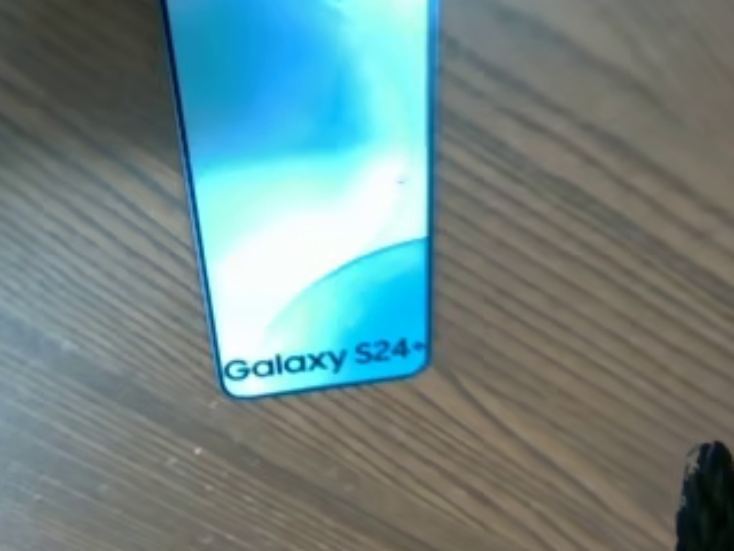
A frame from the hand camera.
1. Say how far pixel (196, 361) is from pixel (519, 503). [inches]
6.3 in.
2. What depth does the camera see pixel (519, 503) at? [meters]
0.332 m.
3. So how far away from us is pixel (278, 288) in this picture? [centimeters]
24.3 cm.
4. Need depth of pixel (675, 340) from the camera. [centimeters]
30.1 cm.
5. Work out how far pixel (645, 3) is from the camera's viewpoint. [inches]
9.0 in.
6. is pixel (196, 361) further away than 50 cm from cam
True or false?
False.
